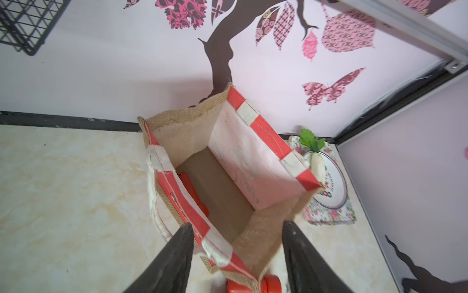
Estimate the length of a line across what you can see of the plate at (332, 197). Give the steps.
Real size ≈ 17.5 cm
Edges: (329, 208), (334, 161)
Size in pixels = √((334 − 329)² + (208 − 161)²) = 47 px
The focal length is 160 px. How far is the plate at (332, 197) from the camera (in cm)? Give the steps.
Distance = focal length × real size / size in pixels = 160 × 17.5 / 47 = 59.6 cm
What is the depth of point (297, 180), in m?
0.31
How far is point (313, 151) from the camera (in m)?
0.63
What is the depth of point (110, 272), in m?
0.31
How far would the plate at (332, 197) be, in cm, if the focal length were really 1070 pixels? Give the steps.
Distance = focal length × real size / size in pixels = 1070 × 17.5 / 47 = 398.4 cm
